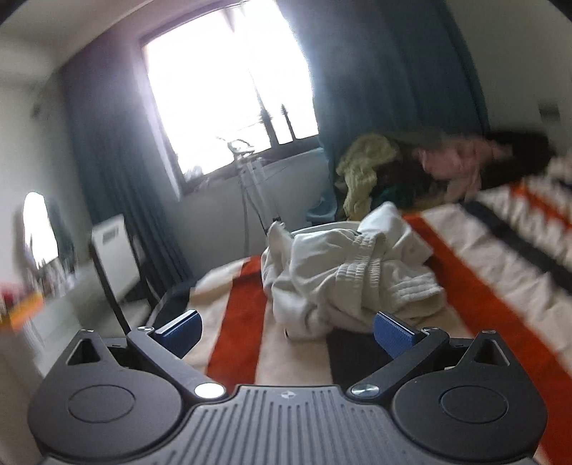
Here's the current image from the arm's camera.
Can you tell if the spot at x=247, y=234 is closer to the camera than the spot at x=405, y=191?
no
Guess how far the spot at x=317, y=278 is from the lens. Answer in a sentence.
Seen from the camera, the spot at x=317, y=278 lies at a depth of 42.0 centimetres.
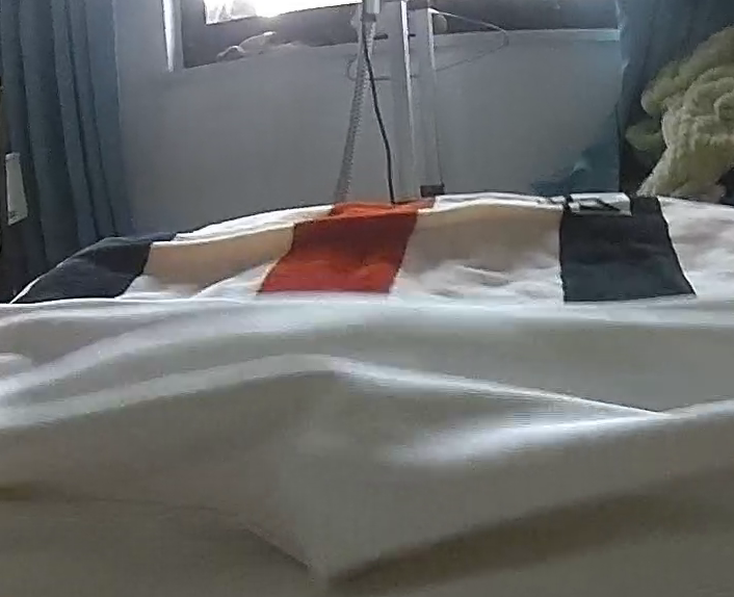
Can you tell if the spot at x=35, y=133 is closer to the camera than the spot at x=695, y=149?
no
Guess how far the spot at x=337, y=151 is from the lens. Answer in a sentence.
Seen from the camera, the spot at x=337, y=151 lies at a depth of 174.4 centimetres.
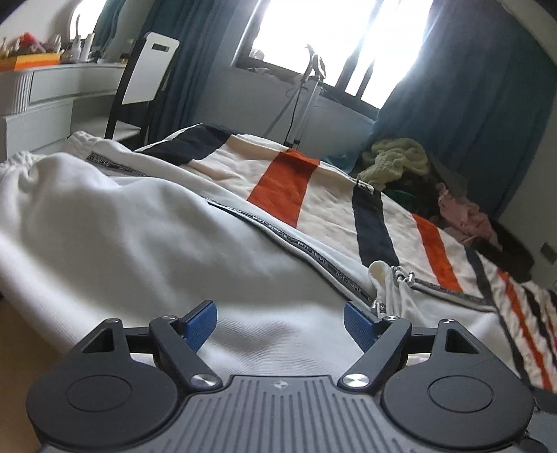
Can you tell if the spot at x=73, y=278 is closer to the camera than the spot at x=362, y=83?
yes
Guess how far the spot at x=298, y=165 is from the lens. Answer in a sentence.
Seen from the camera, the spot at x=298, y=165 lies at a depth of 57.7 centimetres.
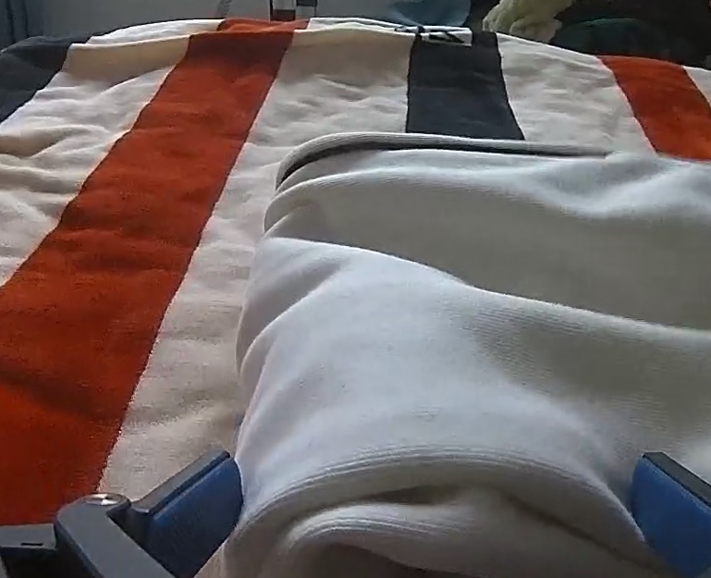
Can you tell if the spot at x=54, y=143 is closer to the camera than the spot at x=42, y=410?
no
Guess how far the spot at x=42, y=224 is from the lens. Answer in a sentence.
Seen from the camera, the spot at x=42, y=224 lies at a depth of 35.6 centimetres.
